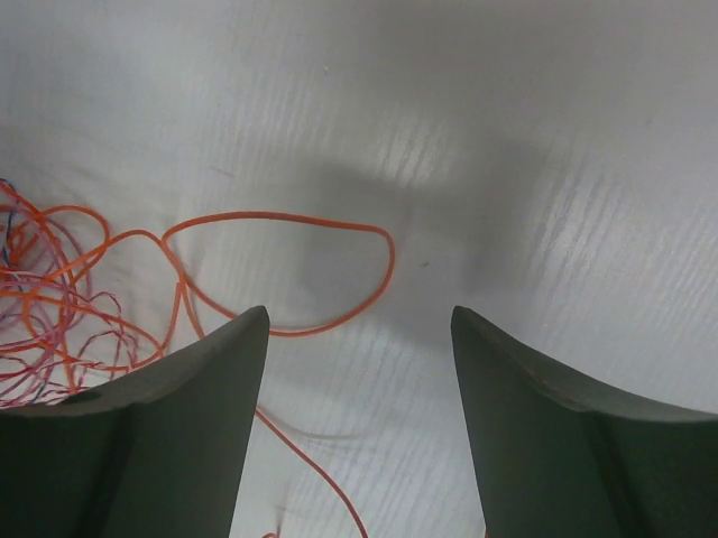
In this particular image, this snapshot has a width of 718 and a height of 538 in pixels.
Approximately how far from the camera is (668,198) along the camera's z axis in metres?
0.145

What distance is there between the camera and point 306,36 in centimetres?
15.4

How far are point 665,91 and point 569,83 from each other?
0.096 ft

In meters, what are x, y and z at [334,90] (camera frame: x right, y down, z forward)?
(-0.011, -0.066, 0.157)

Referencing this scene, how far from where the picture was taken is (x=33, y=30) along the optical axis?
17.4 centimetres

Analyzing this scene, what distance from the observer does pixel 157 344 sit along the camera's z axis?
0.199 metres

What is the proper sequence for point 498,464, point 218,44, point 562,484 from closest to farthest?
1. point 562,484
2. point 498,464
3. point 218,44

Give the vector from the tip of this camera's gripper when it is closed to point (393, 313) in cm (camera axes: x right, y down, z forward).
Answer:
(1.3, -0.2, 2.3)

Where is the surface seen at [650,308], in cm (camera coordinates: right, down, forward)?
(10.1, 1.3, 15.4)

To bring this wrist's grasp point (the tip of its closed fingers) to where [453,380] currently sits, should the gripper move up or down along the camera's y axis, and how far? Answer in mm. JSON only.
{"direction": "down", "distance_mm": 26}

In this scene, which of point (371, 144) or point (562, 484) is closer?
point (562, 484)

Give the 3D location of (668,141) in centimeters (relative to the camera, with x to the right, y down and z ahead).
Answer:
(9.8, -4.3, 14.1)

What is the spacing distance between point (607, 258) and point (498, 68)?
2.97 inches

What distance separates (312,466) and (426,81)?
169mm

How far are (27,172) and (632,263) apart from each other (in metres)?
0.250

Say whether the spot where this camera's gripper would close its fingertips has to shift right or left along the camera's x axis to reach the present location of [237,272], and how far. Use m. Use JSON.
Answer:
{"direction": "left", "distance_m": 0.052}

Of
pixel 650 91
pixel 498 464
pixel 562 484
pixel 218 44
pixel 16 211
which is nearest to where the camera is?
pixel 562 484

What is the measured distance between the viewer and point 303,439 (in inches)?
7.72

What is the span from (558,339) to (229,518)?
0.411 ft

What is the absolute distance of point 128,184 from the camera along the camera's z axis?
182 mm

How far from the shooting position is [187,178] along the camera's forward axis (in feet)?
0.579

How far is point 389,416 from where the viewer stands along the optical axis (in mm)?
184

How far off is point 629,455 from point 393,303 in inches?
4.82

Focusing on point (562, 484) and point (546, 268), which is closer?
point (562, 484)

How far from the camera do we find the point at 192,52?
164 mm

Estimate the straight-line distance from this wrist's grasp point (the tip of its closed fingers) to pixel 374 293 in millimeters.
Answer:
25

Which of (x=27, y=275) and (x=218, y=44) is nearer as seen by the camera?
(x=218, y=44)
